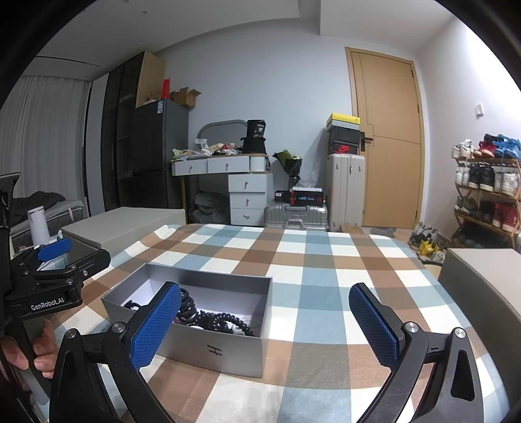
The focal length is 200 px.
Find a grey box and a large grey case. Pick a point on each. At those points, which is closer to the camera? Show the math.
Grey box: at (219, 293), depth ~ 23.8 cm
Large grey case: at (279, 215), depth ~ 146.7 cm
Depths: 23.8 < 146.7
Answer: grey box
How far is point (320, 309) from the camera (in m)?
0.254
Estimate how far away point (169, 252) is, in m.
0.429
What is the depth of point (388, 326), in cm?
6.3
